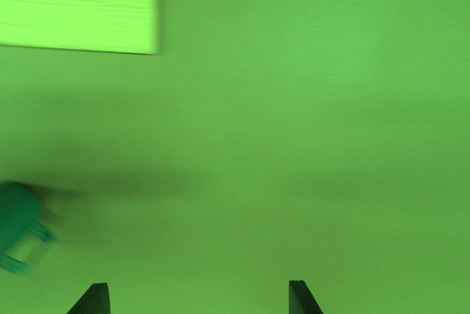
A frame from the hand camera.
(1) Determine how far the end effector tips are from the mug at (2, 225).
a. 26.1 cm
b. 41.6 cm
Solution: a
